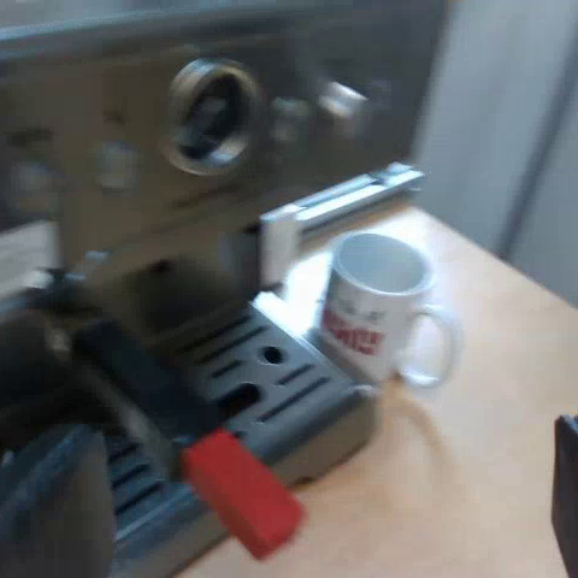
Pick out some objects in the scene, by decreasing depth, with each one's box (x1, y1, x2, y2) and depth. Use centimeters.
white mug: [320, 231, 461, 387]; 61.2 cm
black portafilter: [29, 252, 303, 560]; 27.4 cm

